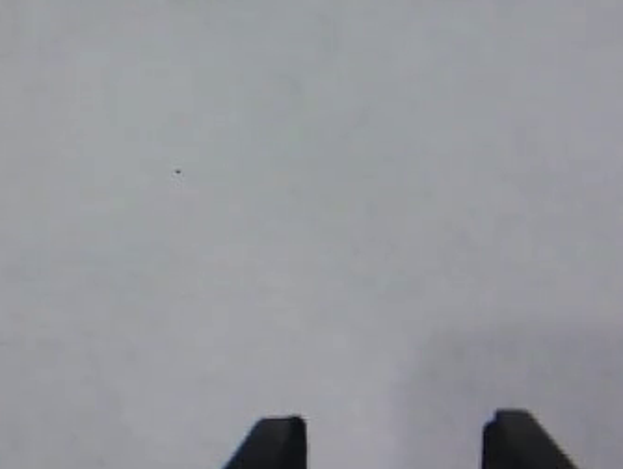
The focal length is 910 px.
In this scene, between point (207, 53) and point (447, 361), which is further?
point (207, 53)

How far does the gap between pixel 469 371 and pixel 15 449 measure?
0.104 m

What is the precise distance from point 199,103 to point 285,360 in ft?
0.309

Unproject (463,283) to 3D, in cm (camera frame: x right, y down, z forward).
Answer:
(3.8, 1.2, 22.7)

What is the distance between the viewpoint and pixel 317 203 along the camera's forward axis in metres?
0.248

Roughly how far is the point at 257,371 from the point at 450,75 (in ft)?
0.370

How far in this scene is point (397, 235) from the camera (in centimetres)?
23.9

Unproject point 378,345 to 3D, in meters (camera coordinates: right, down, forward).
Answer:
(0.016, 0.027, 0.219)

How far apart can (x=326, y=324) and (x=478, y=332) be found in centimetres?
3.7

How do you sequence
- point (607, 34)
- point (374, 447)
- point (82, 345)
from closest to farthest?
point (374, 447) → point (82, 345) → point (607, 34)

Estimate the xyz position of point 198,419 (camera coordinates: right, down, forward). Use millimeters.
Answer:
(-26, 42, 213)

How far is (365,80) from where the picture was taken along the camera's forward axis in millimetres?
277

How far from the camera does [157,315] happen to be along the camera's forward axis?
0.232m

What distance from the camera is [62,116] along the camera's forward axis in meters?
0.279

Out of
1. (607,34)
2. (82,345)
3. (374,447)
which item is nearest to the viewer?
(374,447)

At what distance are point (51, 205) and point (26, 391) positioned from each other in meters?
0.057

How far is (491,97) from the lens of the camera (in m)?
0.267

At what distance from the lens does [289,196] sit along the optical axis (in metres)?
0.251

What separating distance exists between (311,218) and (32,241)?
0.243ft

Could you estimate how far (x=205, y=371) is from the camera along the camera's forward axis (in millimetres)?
220

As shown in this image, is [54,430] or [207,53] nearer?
[54,430]

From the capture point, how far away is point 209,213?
9.86 inches

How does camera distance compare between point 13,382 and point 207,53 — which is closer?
point 13,382
